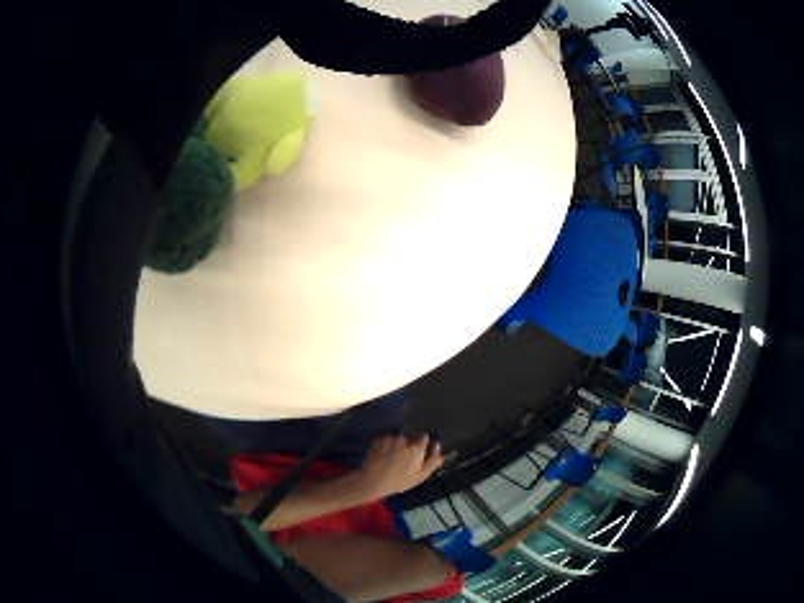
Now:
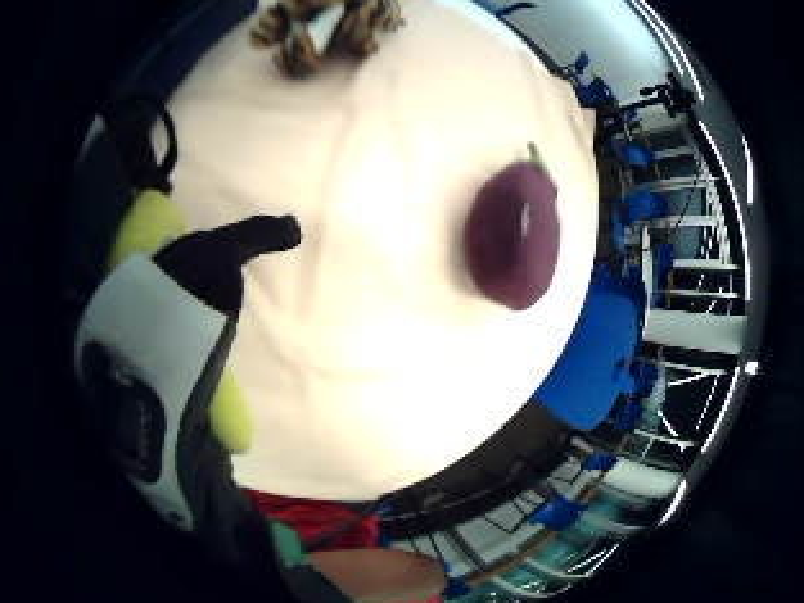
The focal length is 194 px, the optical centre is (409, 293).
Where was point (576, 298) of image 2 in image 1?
[561, 186]
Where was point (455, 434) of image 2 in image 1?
[435, 315]
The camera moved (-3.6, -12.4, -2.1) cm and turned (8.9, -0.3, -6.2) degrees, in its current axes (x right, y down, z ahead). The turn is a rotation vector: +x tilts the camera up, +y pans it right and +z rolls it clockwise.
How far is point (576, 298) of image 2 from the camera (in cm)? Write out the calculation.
In image 1: (561, 186)
Lens distortion: too large to triangulate
Estimated depth ≈ 29.0 cm
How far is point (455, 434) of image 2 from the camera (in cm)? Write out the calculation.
In image 1: (435, 315)
Lens distortion: too large to triangulate
Estimated depth ≈ 20.5 cm
